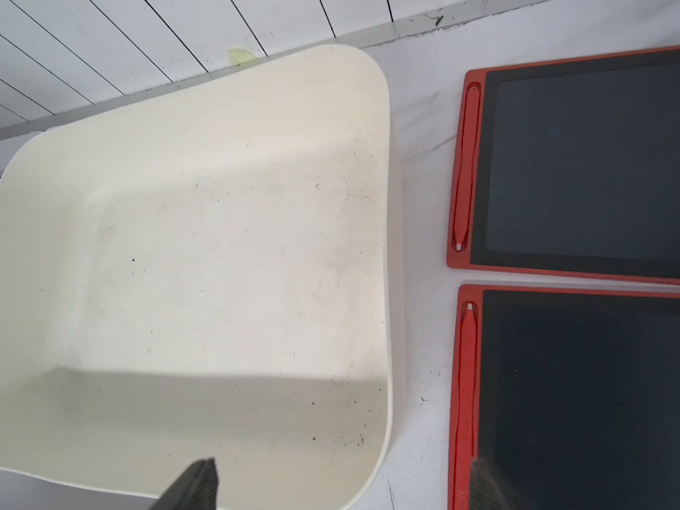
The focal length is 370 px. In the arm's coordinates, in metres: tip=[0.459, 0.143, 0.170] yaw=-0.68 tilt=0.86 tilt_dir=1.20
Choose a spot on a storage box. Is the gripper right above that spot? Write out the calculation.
Storage box: pixel (386, 283)
Spot straight below the gripper: (422, 441)
Offset right in the image ≈ -0.002 m
Offset up in the image ≈ 0.071 m
Image right, in the arm's axes = (cos(yaw), sin(yaw)) = (cos(-0.68), sin(-0.68)) = (0.778, -0.629)
Image up, in the arm's axes = (-sin(yaw), cos(yaw)) = (0.629, 0.778)
Move = offset right × image right + offset up × image up = -0.002 × (0.778, -0.629) + 0.071 × (0.629, 0.778) = (0.043, 0.056) m
New position = tip + move = (0.459, 0.143) + (0.043, 0.056) = (0.502, 0.199) m
Length of the move = √(0.043² + 0.056²) = 0.071 m
Lined up (within 0.02 m)? 0.071 ≥ 0.02, so no
